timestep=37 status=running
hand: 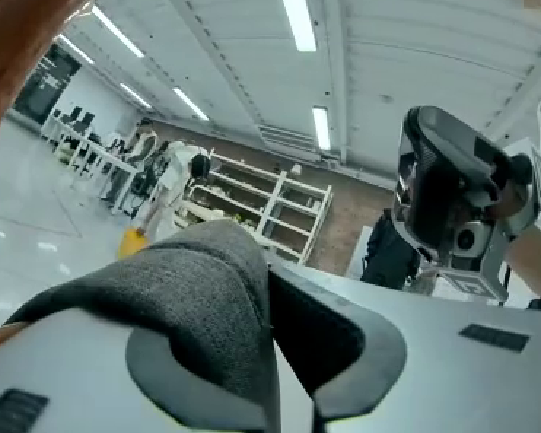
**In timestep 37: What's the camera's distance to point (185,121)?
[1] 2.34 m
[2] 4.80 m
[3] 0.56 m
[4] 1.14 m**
[2] 4.80 m

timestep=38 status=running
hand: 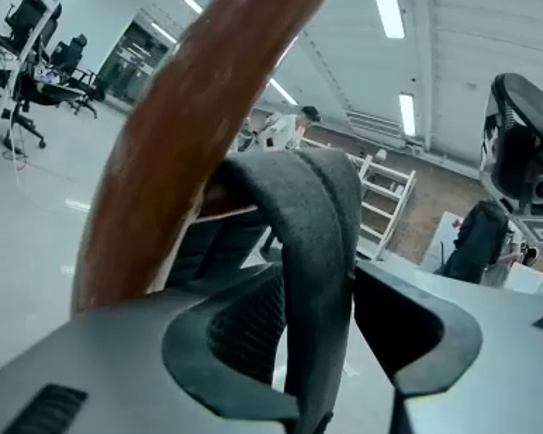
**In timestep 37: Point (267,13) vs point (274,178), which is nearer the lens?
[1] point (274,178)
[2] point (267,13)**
[2] point (267,13)

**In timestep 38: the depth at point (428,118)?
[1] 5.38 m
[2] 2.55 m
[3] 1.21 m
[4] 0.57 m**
[2] 2.55 m

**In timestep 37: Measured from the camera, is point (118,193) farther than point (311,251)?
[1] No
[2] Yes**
[1] No

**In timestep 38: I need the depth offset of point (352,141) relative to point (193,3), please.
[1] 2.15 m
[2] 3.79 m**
[1] 2.15 m

